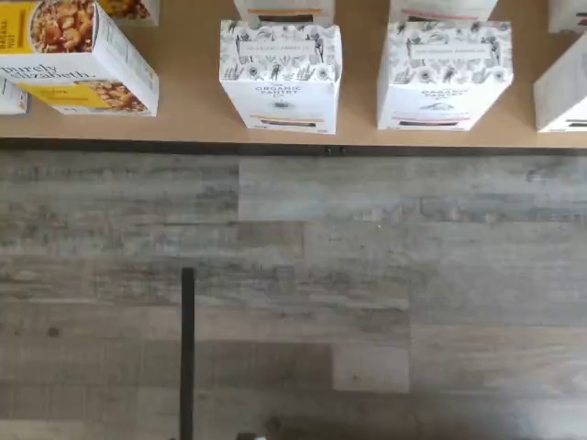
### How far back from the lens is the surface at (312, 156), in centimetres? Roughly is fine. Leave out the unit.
81

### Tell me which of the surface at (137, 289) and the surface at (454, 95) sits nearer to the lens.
surface at (454, 95)

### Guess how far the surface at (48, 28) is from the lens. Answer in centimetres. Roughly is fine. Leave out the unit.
56

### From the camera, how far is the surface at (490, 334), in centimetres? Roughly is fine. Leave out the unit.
76

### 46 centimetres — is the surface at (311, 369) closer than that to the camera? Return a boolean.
False

